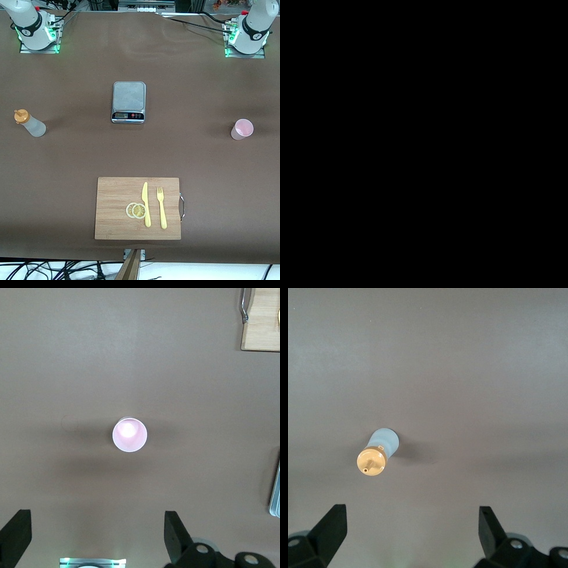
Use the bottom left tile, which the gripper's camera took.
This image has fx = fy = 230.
Operator: pointing at the cup seen at x=129, y=433: required horizontal and vertical move
Robot: 0.050 m to the right, 0.019 m up.
Operator: The cup seen at x=129, y=433 — how far ahead of the fingertips along the approach axis?
Robot: 0.398 m.
